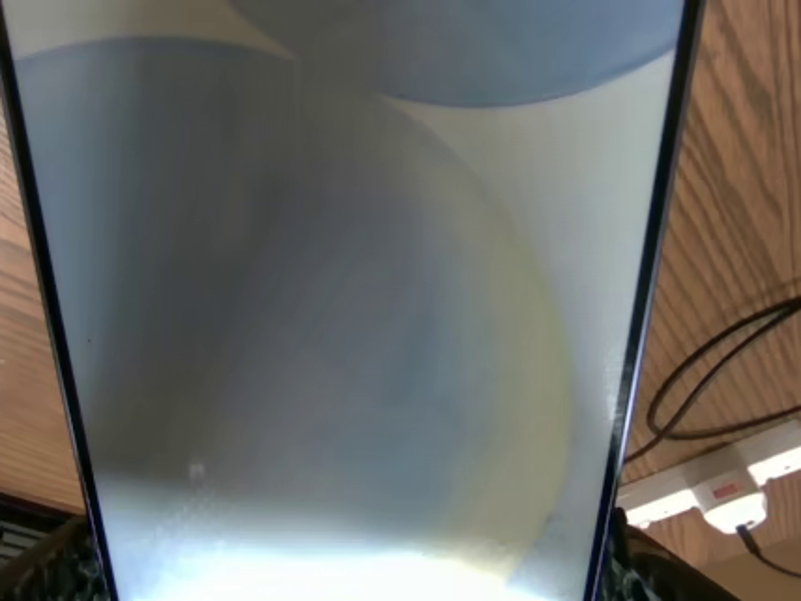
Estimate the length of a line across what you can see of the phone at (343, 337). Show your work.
Physical size ≈ 7.3 cm
Edge pixels: (53, 337), (642, 337)
Size in pixels = 642 - 53 = 589 px
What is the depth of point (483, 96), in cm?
6.4
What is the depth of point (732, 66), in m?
0.242
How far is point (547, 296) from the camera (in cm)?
7.3
